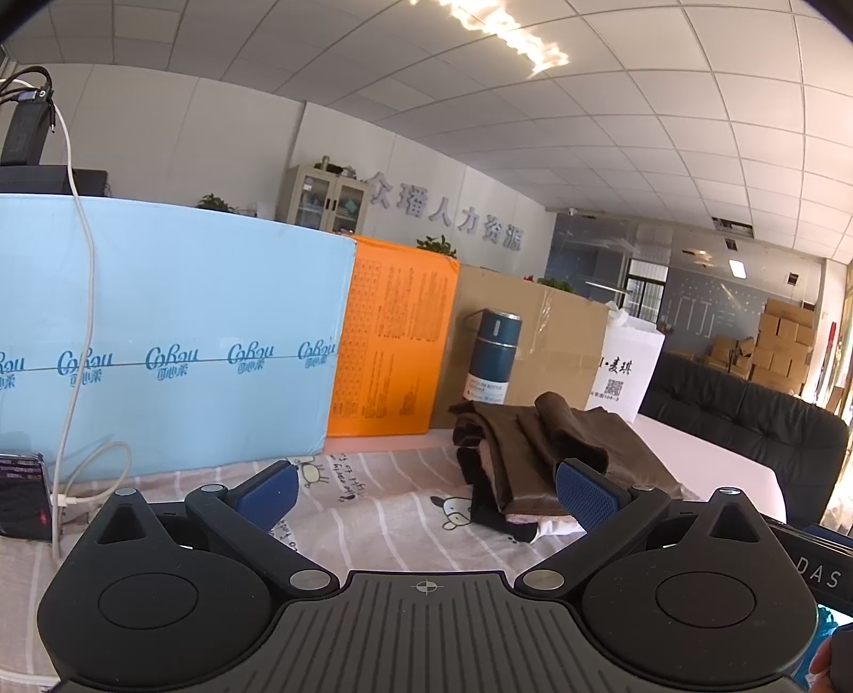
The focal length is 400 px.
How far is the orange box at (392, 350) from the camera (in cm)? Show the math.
Real span ≈ 27.9 cm
Edge pixels: (381, 434), (407, 247)
Apparent span = sqrt((407 - 381)^2 + (434 - 247)^2) = 189 px
Depth = focal length * real span / apparent span = 400 * 27.9 / 189 = 59.0 cm
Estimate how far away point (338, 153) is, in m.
3.696
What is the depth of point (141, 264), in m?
0.261
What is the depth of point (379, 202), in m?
4.207
